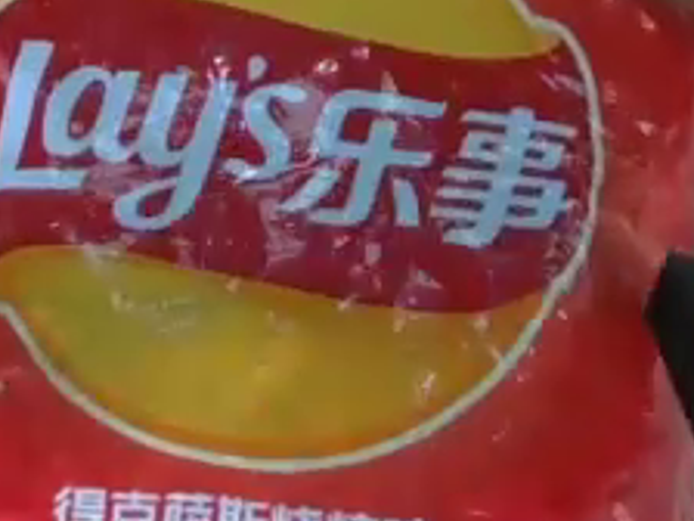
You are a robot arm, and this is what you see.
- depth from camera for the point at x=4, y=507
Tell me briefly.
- About 0.116m from the camera.
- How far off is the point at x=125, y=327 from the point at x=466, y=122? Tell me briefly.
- It comes to 0.048m.
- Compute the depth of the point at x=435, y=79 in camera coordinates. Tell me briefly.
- 0.128m.
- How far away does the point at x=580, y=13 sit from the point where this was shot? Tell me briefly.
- Roughly 0.135m from the viewpoint.
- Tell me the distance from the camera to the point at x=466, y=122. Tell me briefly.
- Somewhere near 0.128m.
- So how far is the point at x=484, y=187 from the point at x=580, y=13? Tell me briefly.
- The distance is about 0.026m.
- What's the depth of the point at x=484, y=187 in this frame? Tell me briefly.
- The depth is 0.127m.
